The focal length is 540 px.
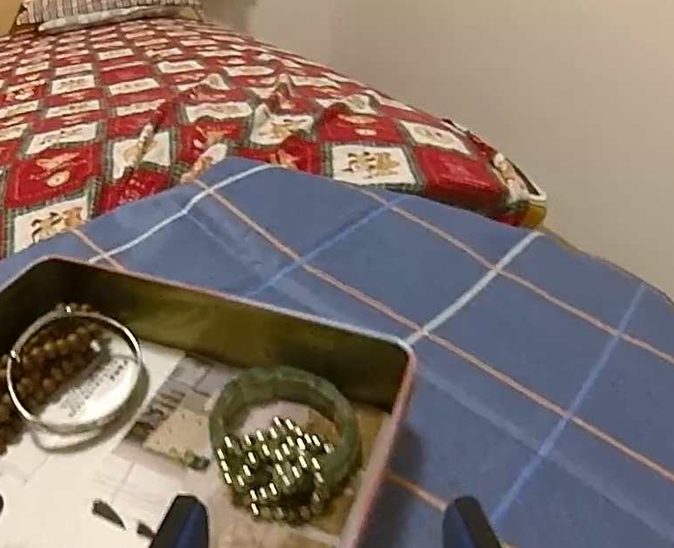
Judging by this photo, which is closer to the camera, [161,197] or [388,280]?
[388,280]

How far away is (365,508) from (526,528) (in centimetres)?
9.1

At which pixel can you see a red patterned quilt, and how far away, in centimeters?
(27,143), 51.3 centimeters

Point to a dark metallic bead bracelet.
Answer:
[278, 469]

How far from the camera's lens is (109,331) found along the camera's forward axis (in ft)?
0.89

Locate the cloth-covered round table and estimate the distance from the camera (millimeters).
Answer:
[644, 389], 270 millimeters

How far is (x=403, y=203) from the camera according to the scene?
15.87 inches

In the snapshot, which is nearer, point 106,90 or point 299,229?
point 299,229

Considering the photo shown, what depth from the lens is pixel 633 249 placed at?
1.30 meters

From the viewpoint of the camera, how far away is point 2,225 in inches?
15.15

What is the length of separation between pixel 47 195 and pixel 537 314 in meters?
0.40

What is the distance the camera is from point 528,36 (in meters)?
1.44

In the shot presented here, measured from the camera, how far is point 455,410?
25.2 centimetres

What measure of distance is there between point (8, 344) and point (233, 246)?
15.7 cm

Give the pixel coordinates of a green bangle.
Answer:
[239, 398]

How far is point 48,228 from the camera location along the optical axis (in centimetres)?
38.9

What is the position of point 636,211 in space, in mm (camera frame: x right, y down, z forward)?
(784, -194, 1265)

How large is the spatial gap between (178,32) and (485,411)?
4.653ft

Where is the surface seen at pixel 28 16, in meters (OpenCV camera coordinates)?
(-1.006, -0.926, 1.463)

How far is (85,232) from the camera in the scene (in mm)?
355

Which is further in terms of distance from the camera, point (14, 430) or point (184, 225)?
point (184, 225)

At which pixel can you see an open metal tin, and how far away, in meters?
[248, 310], 0.234 meters

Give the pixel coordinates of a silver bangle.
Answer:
(124, 403)
